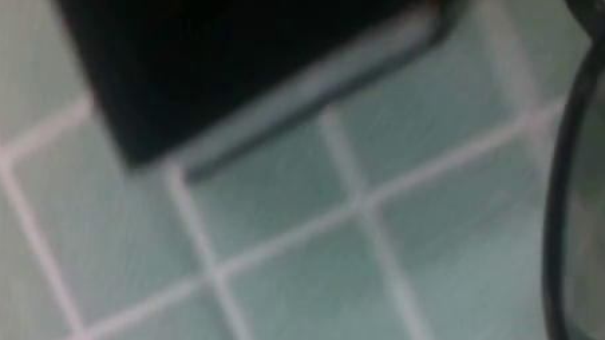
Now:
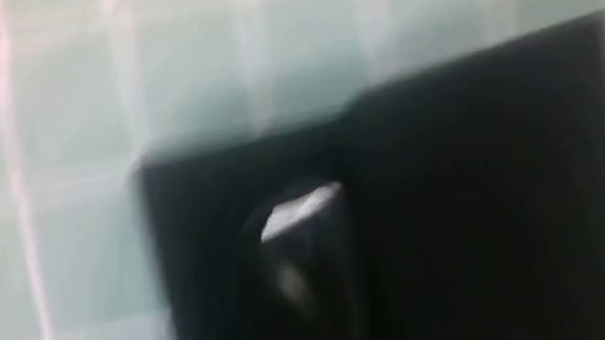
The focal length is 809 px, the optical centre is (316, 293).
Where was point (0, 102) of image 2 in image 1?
out of view
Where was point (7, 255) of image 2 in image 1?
out of view
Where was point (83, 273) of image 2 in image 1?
out of view
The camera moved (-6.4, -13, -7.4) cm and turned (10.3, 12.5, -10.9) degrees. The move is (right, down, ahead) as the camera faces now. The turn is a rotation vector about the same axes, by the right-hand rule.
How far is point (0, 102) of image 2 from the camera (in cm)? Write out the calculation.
Same point in image 1: out of view, so can't triangulate
Depth ≈ 28.4 cm
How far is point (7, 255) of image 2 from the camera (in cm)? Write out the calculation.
Same point in image 1: out of view, so can't triangulate
Depth ≈ 28.3 cm
